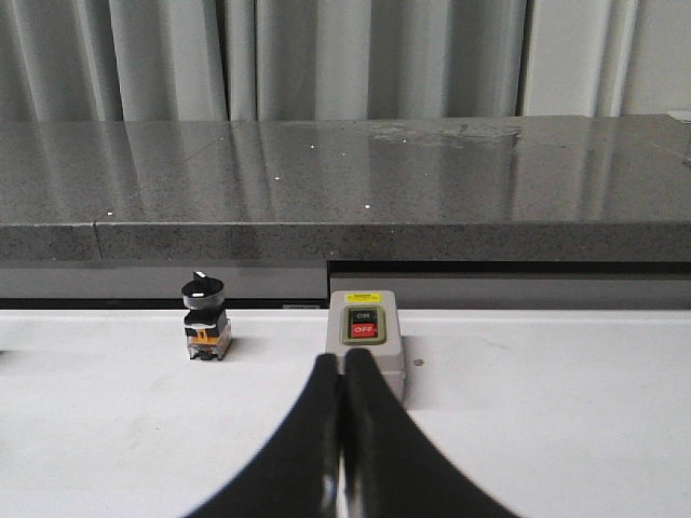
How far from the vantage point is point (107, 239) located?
515mm

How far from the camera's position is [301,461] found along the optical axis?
7.2 centimetres

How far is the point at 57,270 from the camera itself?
0.55 m

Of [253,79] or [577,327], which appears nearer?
[577,327]

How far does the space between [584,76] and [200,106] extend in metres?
0.77

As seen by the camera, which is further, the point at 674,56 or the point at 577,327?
the point at 674,56

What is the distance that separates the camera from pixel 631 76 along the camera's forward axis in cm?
104.5

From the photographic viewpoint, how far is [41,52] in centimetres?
110.8

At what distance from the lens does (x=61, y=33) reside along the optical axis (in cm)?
111.1

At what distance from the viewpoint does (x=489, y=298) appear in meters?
0.54

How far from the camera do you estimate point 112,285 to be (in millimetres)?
553

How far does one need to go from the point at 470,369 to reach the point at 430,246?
120 millimetres

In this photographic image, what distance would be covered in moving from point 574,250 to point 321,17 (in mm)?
803

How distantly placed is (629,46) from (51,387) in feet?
3.56

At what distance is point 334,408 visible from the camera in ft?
0.29

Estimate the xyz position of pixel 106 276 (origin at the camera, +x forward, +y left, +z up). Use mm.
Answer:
(547, 241, -31)

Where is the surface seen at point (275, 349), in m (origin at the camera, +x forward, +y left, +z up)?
(0.478, 0.059, -0.092)

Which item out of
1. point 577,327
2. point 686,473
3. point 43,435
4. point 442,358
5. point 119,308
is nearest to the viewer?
point 686,473

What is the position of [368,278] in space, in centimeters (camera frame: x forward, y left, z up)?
(53.8, -2.7, -3.3)

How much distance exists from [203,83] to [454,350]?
839 millimetres

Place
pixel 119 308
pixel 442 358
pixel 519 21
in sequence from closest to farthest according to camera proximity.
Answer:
pixel 442 358 < pixel 119 308 < pixel 519 21

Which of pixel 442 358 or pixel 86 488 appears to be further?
pixel 442 358

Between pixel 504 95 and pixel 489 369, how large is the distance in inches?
31.13
